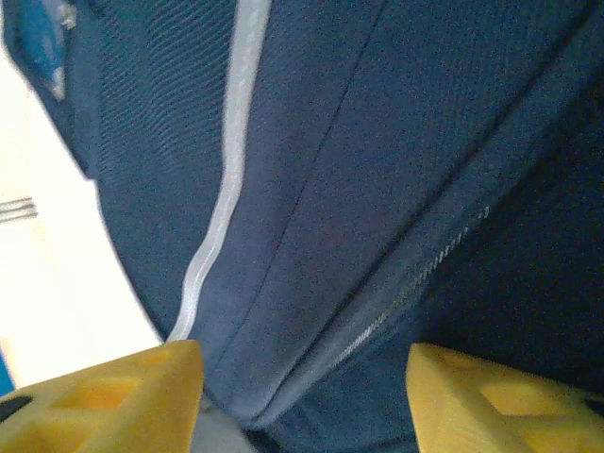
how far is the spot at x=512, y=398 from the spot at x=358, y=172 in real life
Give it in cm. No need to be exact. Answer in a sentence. That's roughly 6 centimetres.
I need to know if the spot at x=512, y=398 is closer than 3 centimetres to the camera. no
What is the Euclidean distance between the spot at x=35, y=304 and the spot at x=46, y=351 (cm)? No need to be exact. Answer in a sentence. My estimate is 10 centimetres.
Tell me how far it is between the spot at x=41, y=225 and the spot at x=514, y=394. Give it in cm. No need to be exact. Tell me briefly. approx 94 centimetres
